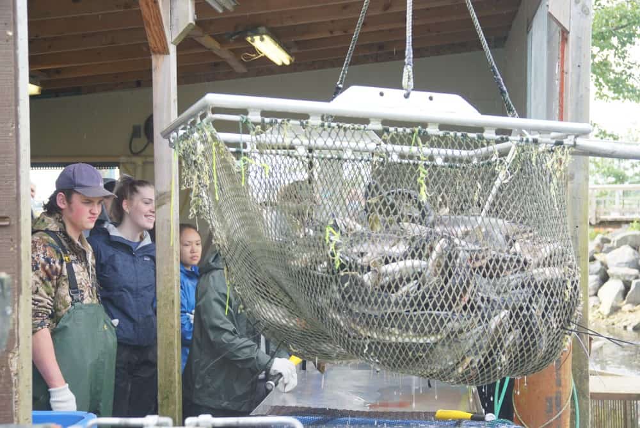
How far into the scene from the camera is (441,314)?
214cm

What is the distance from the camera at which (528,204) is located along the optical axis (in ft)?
7.39

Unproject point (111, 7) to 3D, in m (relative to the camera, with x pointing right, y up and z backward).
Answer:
(-1.58, 1.57, -5.76)

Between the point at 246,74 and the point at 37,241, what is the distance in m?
5.68

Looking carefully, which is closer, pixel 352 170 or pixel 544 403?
pixel 352 170

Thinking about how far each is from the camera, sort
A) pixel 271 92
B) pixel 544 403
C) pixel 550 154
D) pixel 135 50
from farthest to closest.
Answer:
pixel 271 92 → pixel 135 50 → pixel 544 403 → pixel 550 154

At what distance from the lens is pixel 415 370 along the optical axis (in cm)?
227

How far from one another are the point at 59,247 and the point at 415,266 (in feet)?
5.87

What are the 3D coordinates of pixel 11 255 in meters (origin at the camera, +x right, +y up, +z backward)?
(-0.93, -0.12, -2.29)

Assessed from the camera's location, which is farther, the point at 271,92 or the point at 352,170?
the point at 271,92

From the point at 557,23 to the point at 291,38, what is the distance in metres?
3.54

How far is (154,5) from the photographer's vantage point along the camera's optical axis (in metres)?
3.42

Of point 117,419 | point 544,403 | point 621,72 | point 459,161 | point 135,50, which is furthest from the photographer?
point 621,72

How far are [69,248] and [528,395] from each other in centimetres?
228

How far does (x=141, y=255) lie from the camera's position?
3.94m

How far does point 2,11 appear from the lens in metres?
2.30

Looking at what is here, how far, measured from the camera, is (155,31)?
3.43 m

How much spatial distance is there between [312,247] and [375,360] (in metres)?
0.40

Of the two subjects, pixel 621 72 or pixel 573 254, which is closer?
pixel 573 254

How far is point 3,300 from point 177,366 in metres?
2.22

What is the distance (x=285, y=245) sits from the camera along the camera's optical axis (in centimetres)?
223

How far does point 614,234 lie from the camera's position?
16.0 metres

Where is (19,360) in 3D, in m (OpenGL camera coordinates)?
(-0.90, -0.44, -2.28)
